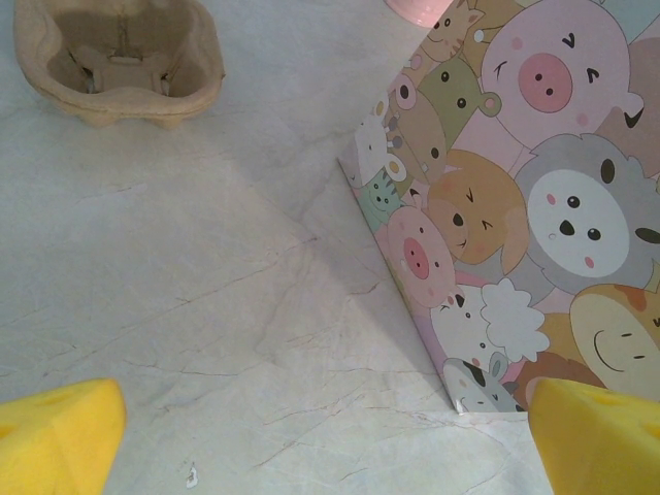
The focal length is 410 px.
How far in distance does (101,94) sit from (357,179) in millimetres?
169

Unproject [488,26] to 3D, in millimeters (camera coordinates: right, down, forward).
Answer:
(73, -99, 179)

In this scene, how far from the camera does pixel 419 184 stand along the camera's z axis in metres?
0.241

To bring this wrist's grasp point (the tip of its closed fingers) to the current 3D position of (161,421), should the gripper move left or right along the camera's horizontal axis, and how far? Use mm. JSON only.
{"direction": "left", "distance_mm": 85}

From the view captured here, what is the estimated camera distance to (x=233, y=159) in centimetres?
28.3

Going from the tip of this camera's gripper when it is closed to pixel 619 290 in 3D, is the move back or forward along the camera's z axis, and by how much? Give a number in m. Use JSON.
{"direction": "forward", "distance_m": 0.070}

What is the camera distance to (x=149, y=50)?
0.273m

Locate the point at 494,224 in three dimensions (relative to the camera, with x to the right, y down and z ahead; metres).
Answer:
(0.086, -0.012, 0.203)

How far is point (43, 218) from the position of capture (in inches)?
8.76

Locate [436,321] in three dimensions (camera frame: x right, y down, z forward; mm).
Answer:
(74, 47, 264)

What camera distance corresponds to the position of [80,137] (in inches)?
9.72

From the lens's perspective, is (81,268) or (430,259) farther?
(430,259)

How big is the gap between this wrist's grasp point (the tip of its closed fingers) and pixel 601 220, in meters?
0.138

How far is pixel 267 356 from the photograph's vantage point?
242 mm

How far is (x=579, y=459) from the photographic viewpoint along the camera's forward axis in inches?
3.05

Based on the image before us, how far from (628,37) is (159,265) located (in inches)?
9.40

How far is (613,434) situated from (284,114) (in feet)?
0.962

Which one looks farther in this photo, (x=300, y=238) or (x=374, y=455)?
(x=300, y=238)

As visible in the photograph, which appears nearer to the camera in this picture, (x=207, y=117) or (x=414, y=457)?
(x=414, y=457)

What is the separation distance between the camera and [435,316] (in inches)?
10.39

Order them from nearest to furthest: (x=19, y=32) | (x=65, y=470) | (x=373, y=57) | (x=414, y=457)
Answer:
(x=65, y=470) < (x=19, y=32) < (x=414, y=457) < (x=373, y=57)

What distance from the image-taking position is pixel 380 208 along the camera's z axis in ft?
0.928

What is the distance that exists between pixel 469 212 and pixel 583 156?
63mm

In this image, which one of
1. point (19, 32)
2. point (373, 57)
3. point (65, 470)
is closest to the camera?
point (65, 470)

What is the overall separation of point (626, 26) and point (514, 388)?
176 millimetres

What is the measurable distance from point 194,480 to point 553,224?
214 mm

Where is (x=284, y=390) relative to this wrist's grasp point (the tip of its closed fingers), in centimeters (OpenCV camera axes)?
(-2.4, 4.8, 14.6)
